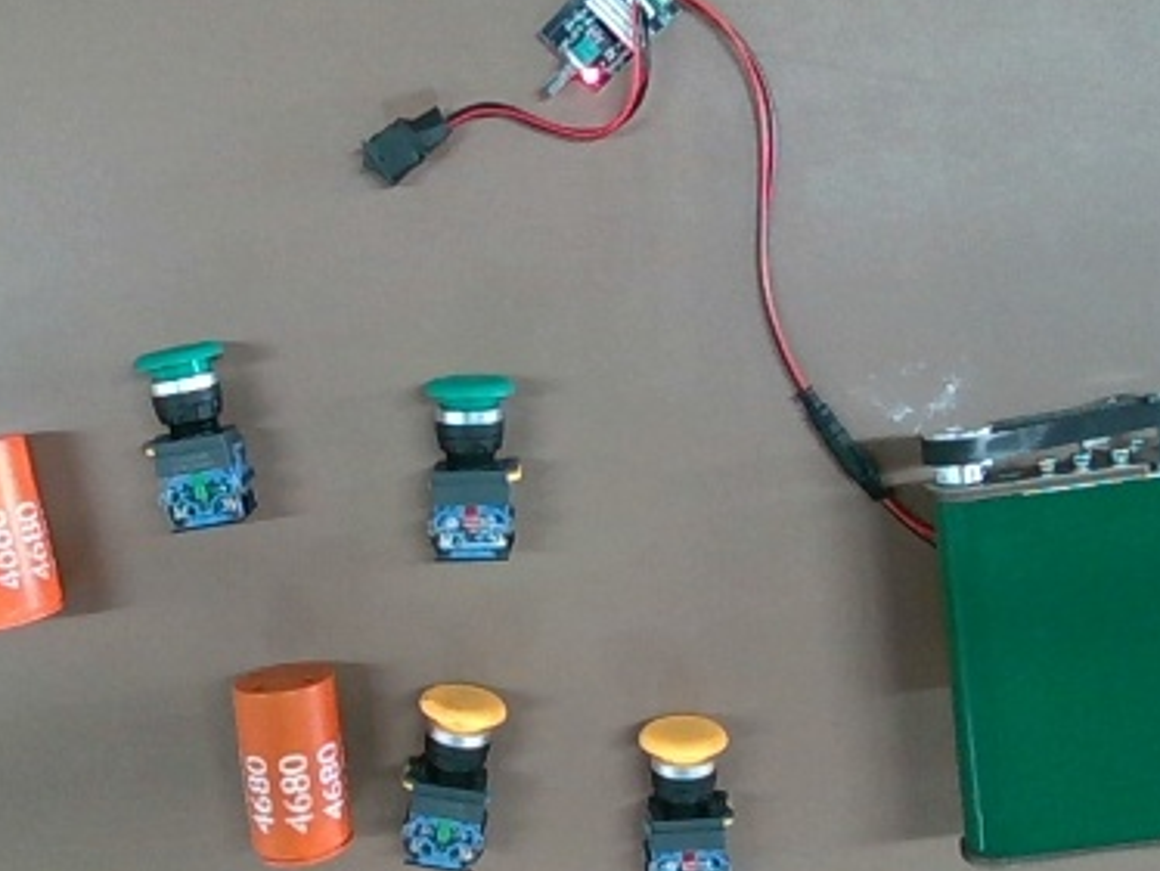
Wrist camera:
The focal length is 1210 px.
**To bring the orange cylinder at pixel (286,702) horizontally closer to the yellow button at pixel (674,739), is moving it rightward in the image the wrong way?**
no

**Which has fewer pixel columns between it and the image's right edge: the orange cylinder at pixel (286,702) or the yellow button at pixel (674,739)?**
the yellow button

